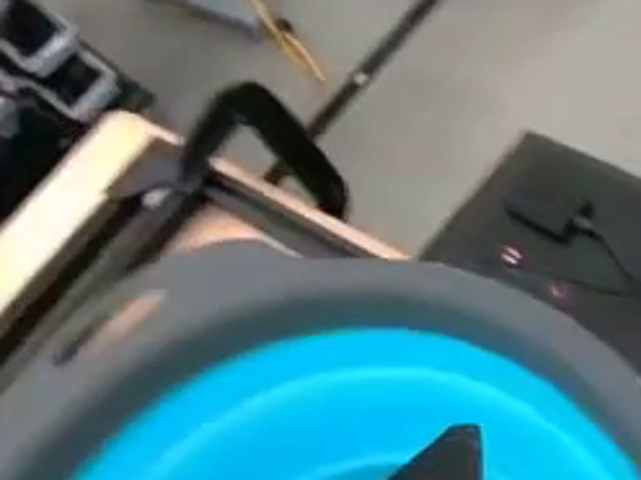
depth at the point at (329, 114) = 2.06 meters
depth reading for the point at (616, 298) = 0.80 meters
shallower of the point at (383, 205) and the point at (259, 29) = the point at (383, 205)
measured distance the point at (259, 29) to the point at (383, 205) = 0.81 meters
